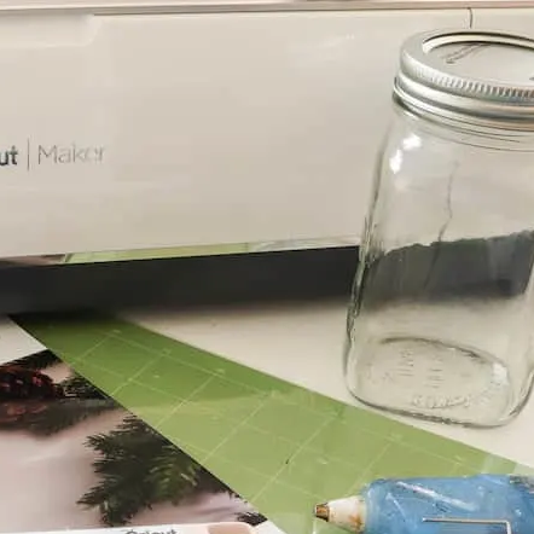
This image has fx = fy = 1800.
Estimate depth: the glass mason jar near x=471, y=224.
From the look of it, the glass mason jar near x=471, y=224 is 77.7 centimetres from the camera.
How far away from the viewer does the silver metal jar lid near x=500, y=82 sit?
The camera is separated from the silver metal jar lid near x=500, y=82 by 68.0 centimetres.
